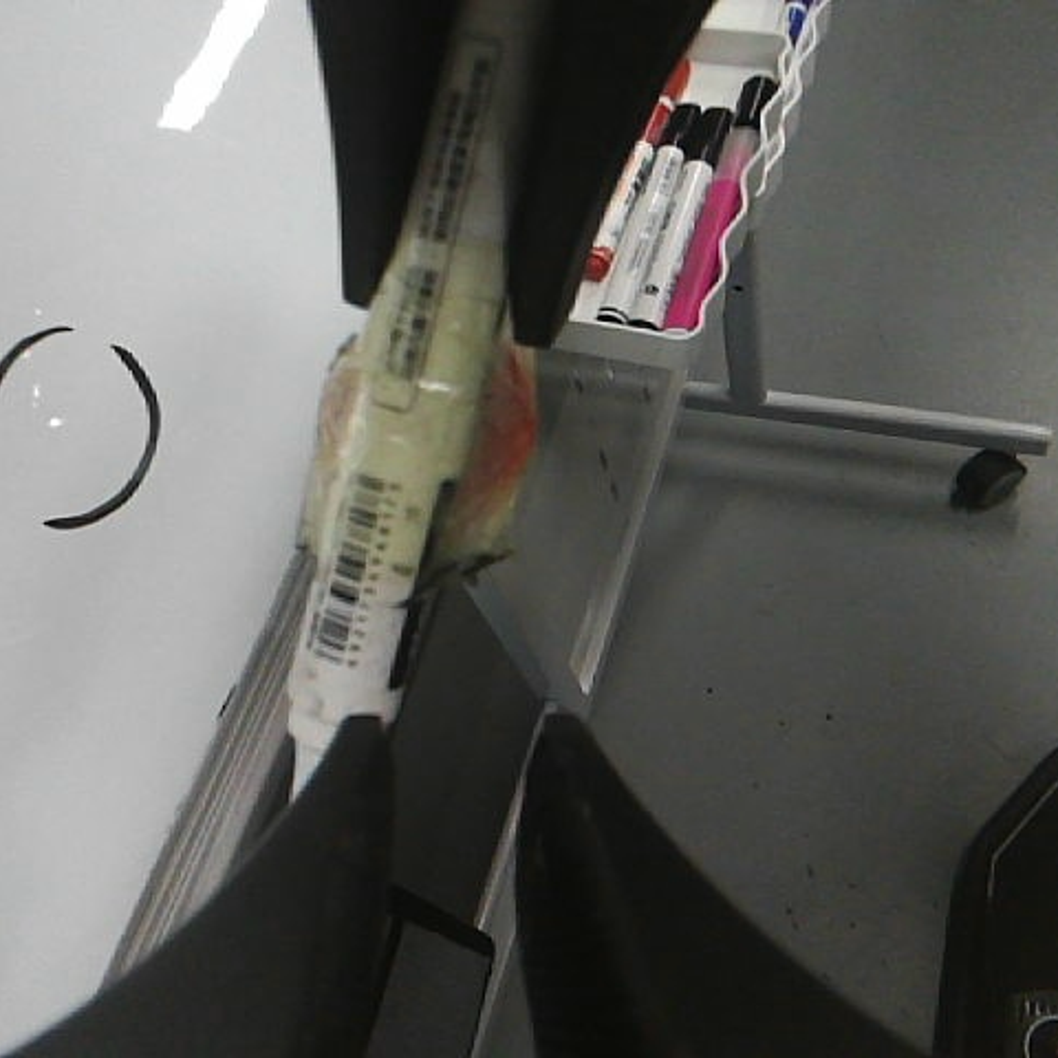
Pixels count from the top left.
Input: Does the left side of the frame lie nearer to the caster than the right side does?
Output: no
Input: Panning which way, right or left, would be a mistake if you want the caster centred in the shot?
Output: left
